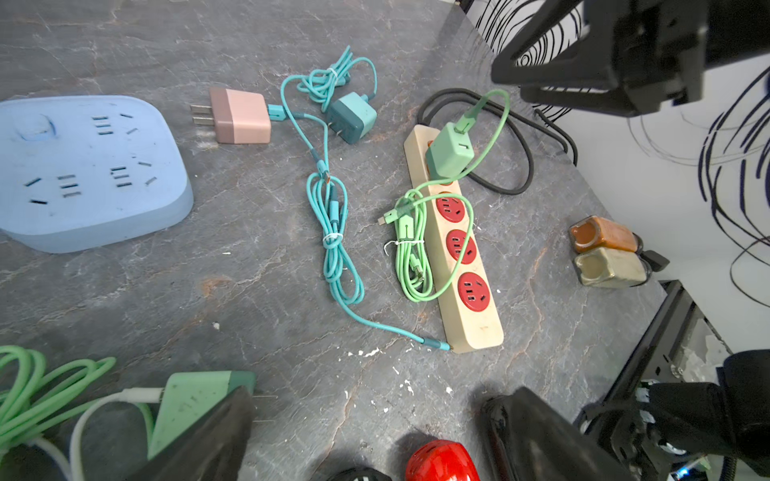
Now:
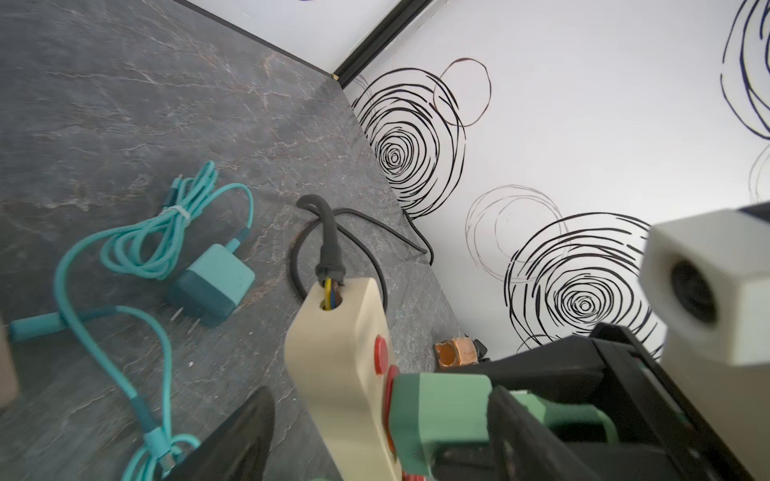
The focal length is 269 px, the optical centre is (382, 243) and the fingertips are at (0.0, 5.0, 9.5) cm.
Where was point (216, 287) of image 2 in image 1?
[355, 114]
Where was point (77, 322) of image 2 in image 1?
[291, 115]
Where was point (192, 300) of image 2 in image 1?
[341, 118]
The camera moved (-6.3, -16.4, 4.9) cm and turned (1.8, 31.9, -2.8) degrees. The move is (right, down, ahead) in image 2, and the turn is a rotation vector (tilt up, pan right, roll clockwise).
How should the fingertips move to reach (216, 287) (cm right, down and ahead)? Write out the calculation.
In image 1: (355, 114)
Lens distortion: small
Without the rotation = (355, 114) rotated by (-1.8, -31.9, 2.8) degrees = (186, 89)
Disparity in y = 89 − 287 = -198 px
Pixels from centre = 89 − 243 = -154 px
Depth = (focal length × move down − pixels from centre × move ahead) / disparity = (269 × (-16.4) − (-154) × 4.9) / (-198) = (-4411.6 − (-754.6)) / (-198) = -3657 / (-198) = 18.5 cm
Right of the camera = (x − centre x) × depth / focal length = (216 − 382) × 18.5 / 269 = -11.4 cm
Down from the camera = (y − centre y) × depth / focal length = (287 − 243) × 18.5 / 269 = 3.0 cm
Offset = (right, down, depth) − fingertips = (-11.4, 3.0, 18.5) − (0.0, 5.0, 9.5) = (-11.4, -2.0, 9.0) cm
Between the fingers? no
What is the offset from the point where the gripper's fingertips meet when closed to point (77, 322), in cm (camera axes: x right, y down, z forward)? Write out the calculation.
In image 1: (291, 115)
Lens distortion: small
Without the rotation = (291, 115) rotated by (-1.8, -31.9, 2.8) degrees = (71, 57)
Disparity in y = 57 − 322 = -265 px
Pixels from centre = 57 − 243 = -186 px
Depth = (focal length × move down − pixels from centre × move ahead) / disparity = (269 × (-16.4) − (-186) × 4.9) / (-265) = (-4411.6 − (-911.4)) / (-265) = -3500.2 / (-265) = 13.2 cm
Right of the camera ≈ -15.0 cm
Down from the camera ≈ 3.7 cm
Offset = (right, down, depth) − fingertips = (-15.0, 3.7, 13.2) − (0.0, 5.0, 9.5) = (-15.0, -1.3, 3.7) cm
Between the fingers? no
